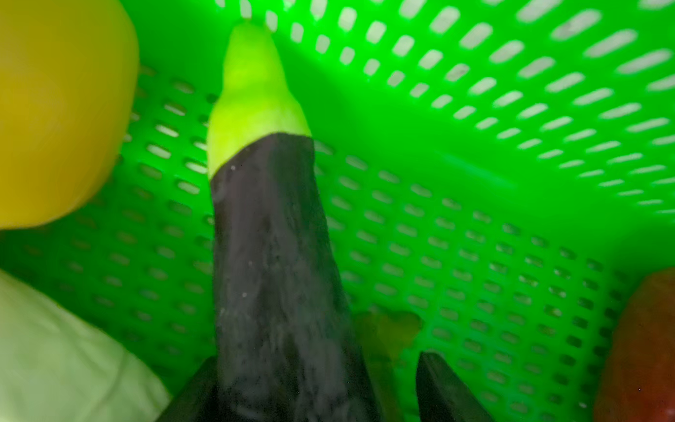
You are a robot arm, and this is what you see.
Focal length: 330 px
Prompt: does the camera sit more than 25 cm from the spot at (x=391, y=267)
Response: no

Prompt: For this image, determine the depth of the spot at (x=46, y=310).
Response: It's about 7.5 cm away.

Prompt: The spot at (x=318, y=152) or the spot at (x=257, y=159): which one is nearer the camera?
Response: The spot at (x=257, y=159) is closer to the camera.

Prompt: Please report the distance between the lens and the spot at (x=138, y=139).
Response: It's about 9.7 cm away.

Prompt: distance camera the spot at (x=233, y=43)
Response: The depth is 8.5 cm.

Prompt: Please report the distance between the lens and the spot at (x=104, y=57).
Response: The depth is 6.1 cm.

